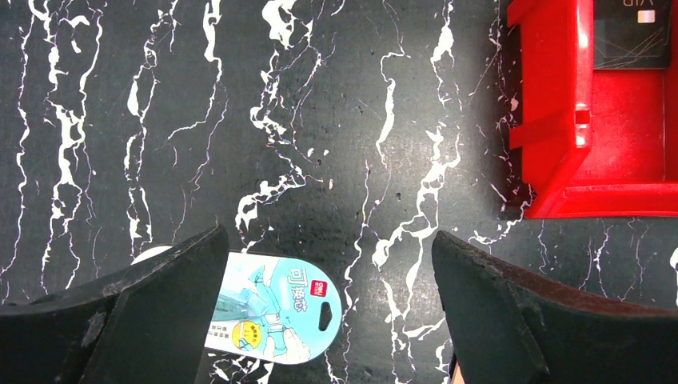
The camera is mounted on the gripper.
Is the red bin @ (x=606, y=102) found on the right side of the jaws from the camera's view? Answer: Yes
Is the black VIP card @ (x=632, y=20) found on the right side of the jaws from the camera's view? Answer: Yes
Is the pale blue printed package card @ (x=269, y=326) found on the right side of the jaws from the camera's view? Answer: No
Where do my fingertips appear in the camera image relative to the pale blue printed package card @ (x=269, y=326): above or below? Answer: Above
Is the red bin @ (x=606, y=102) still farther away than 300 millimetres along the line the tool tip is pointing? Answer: No
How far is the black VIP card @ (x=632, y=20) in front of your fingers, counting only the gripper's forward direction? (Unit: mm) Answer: Approximately 164 millimetres
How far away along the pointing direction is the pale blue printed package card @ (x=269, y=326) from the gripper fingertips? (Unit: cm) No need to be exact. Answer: Approximately 1 centimetre
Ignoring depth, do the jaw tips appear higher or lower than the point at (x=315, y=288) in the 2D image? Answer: Higher
